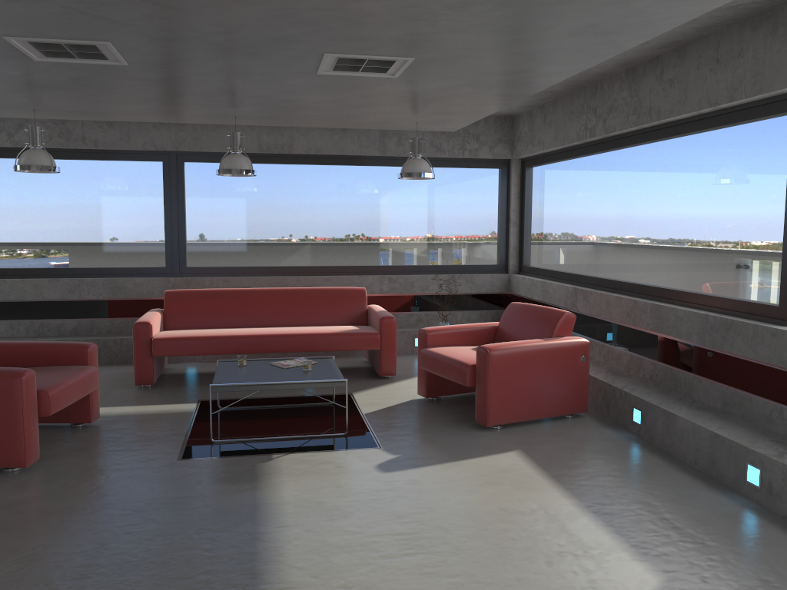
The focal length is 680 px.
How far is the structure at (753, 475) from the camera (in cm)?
401.2
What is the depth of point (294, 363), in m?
5.80
